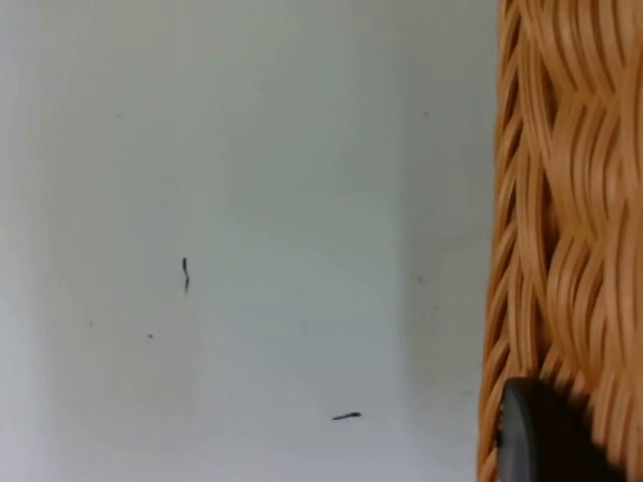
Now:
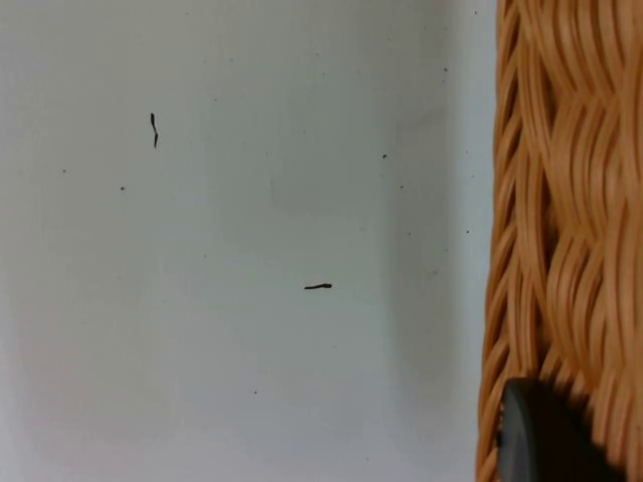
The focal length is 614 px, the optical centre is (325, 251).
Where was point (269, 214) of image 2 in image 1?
[299, 347]
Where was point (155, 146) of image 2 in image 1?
[185, 289]
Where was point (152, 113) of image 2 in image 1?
[184, 258]
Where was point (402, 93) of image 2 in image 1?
[439, 215]
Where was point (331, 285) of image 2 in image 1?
[359, 414]
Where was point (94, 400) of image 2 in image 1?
out of view
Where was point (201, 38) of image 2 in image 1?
[236, 177]
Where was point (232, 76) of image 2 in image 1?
[266, 212]
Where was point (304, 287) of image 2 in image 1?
[333, 418]
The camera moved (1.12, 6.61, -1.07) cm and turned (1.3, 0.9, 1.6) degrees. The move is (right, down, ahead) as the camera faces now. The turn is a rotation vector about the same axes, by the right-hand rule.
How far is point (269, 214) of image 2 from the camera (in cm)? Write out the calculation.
In image 1: (299, 347)
Lens distortion: small
Without the rotation = (299, 347) rotated by (-1.3, -0.9, -1.6) degrees = (292, 362)
Shift in y = 362 - 214 = 148 px
Pixels from centre = 362 - 251 = 111 px
Depth = (focal length * move down - pixels from centre * move ahead) / shift = (614 * 6.61 - 111 * (-1.07)) / 148 = (4058.54 - (-118.77)) / 148 = 4177.31 / 148 = 28.2 cm
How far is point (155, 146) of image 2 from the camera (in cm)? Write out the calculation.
In image 1: (185, 289)
Lens distortion: small
Without the rotation = (185, 289) rotated by (-1.3, -0.9, -1.6) degrees = (176, 307)
Shift in y = 307 - 146 = 161 px
Pixels from centre = 307 - 251 = 56 px
Depth = (focal length * move down - pixels from centre * move ahead) / shift = (614 * 6.61 - 56 * (-1.07)) / 161 = (4058.54 - (-59.92)) / 161 = 4118.46 / 161 = 25.6 cm
